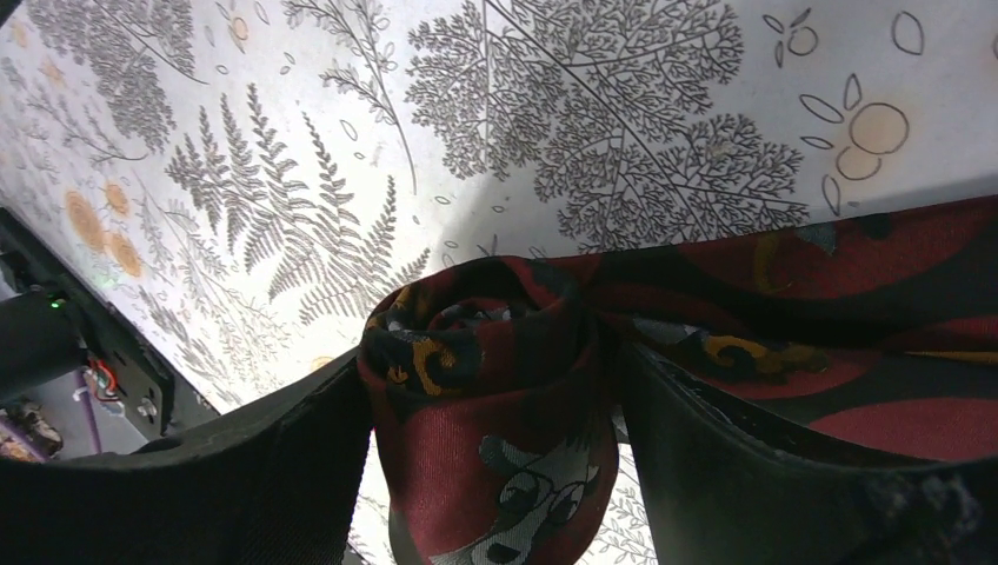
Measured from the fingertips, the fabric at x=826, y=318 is 8.4 centimetres away.
